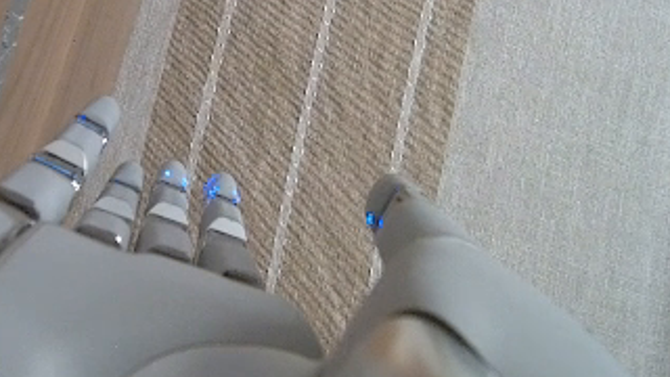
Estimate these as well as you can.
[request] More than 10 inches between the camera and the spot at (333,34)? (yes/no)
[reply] yes
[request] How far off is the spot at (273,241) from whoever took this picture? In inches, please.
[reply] 19.4 inches
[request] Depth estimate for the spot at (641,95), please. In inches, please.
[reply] 24.8 inches
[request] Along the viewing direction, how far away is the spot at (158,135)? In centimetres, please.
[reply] 45.6 centimetres
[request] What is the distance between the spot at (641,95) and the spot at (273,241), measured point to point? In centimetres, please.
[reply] 45.9 centimetres
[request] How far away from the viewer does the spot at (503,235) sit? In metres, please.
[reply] 0.573 metres
